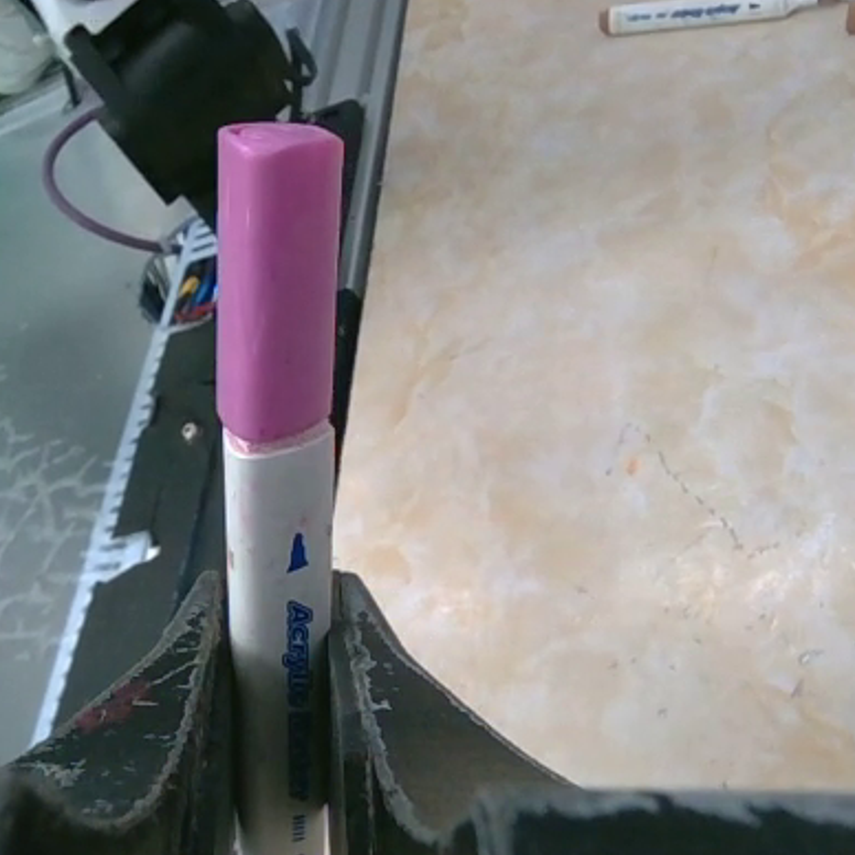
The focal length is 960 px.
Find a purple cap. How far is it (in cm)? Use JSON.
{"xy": [278, 157], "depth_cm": 8.6}
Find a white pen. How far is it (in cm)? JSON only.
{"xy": [739, 7], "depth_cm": 44.3}
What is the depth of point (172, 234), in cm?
59.3
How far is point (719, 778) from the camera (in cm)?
28.1
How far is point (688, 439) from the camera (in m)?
0.345
